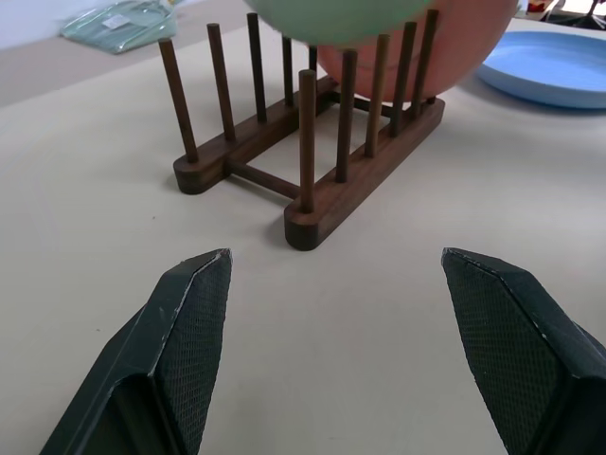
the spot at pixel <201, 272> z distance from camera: 8.2 cm
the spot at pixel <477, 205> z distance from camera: 25.9 cm
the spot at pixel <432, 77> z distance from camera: 30.0 cm
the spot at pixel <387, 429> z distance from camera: 14.1 cm
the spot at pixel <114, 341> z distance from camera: 6.4 cm
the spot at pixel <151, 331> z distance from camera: 6.5 cm
